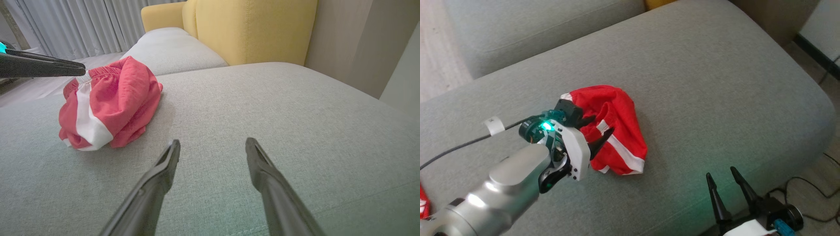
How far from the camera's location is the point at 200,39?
1391mm

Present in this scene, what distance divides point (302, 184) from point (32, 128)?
1.496ft

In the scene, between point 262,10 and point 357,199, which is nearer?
point 357,199

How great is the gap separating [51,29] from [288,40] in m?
4.26

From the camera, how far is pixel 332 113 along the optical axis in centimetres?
27.0

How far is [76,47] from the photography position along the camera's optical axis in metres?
3.12

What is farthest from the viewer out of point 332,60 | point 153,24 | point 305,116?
point 153,24

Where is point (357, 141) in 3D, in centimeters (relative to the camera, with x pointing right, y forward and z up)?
(21.0, 22.3, -1.4)

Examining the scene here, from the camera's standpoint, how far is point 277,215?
0.207 ft

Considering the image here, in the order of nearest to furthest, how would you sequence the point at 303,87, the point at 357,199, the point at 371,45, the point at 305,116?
the point at 357,199 → the point at 305,116 → the point at 303,87 → the point at 371,45

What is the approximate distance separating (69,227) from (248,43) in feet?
2.32

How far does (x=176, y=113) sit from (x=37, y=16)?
4.42 m

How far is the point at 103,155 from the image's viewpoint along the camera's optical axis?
0.731 feet

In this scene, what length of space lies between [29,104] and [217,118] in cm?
50.2

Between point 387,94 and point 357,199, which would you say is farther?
point 387,94

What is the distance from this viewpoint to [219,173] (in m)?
0.20

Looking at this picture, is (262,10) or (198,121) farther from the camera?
(262,10)

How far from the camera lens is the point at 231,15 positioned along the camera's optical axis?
2.165ft

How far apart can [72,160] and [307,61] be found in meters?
0.87

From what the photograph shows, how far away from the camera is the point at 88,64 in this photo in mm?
2622

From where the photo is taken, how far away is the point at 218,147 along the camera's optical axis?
0.22 meters

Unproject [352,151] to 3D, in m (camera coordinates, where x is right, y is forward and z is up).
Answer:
(0.191, 0.212, -0.027)

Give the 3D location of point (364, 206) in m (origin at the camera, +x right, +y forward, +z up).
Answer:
(0.169, 0.168, -0.082)
